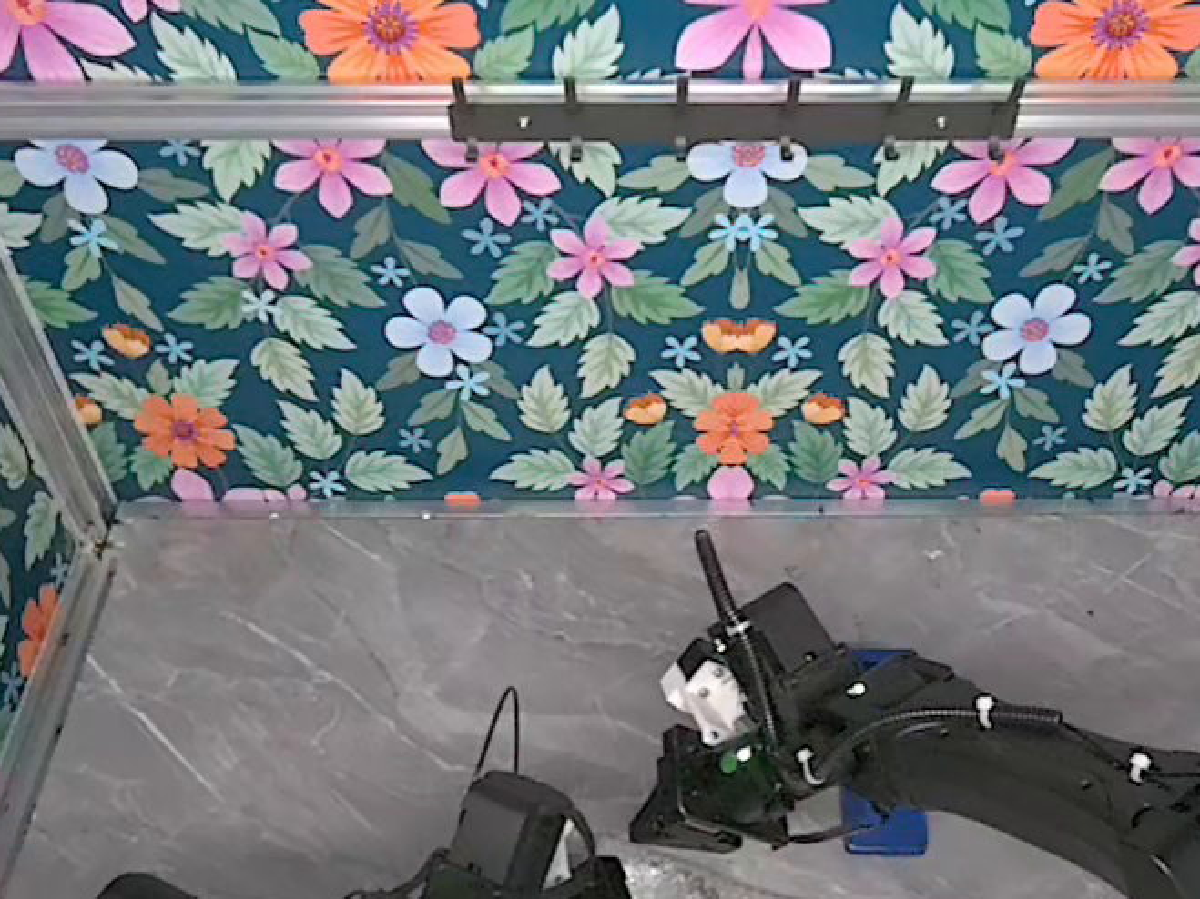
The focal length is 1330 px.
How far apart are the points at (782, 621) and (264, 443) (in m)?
0.621
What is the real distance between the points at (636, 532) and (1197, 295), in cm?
51.5
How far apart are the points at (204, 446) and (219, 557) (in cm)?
10.4
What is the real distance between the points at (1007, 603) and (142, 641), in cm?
74.3
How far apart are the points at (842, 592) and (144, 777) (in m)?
0.596
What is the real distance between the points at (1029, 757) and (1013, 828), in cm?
3.7
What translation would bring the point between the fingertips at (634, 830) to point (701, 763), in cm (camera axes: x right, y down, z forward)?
4.6, -5.5, -7.3
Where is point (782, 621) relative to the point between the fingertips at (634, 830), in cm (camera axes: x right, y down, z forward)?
9.1, -14.7, -14.9
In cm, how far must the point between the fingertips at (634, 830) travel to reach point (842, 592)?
33.5
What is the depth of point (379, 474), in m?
1.236
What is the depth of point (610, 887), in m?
0.856
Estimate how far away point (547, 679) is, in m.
1.108
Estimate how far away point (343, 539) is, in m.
1.211
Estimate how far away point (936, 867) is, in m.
1.000
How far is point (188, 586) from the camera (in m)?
1.167
